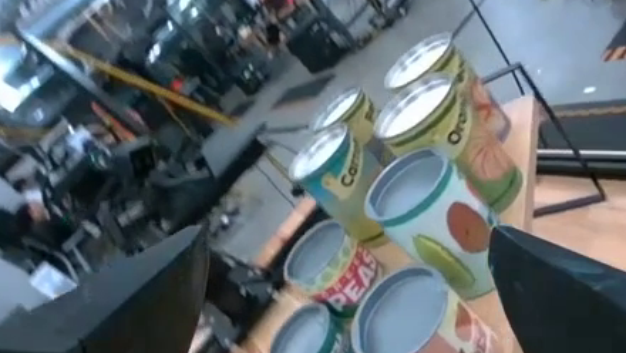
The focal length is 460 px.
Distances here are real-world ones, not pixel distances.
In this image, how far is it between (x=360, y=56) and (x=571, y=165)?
4.023 meters

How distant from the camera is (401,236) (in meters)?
0.284

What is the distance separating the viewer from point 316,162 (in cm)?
39.3

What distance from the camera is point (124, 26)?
427.6 cm

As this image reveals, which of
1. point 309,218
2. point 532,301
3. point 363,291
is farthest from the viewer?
point 309,218

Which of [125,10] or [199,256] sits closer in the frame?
[199,256]

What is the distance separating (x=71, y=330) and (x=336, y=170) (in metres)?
0.329

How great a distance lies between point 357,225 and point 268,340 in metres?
0.384

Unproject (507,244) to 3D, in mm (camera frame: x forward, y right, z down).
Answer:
(104, 44, 15)

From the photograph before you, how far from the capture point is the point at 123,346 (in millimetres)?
70

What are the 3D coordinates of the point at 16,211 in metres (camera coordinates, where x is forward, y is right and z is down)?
(3.899, -2.523, 0.296)

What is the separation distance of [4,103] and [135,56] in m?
1.349

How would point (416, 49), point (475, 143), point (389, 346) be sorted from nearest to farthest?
point (389, 346) → point (475, 143) → point (416, 49)

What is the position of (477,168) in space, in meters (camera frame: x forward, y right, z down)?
(0.328, 0.117, -0.006)

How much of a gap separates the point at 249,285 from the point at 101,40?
419.0cm

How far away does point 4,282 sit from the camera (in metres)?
3.980

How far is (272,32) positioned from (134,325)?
15.381ft

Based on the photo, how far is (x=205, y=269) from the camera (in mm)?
105

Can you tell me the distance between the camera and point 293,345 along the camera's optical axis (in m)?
0.358

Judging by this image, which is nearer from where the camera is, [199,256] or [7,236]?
[199,256]

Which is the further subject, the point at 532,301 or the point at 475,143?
the point at 475,143

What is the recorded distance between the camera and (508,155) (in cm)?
35.3

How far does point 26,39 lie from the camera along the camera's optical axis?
0.978 m
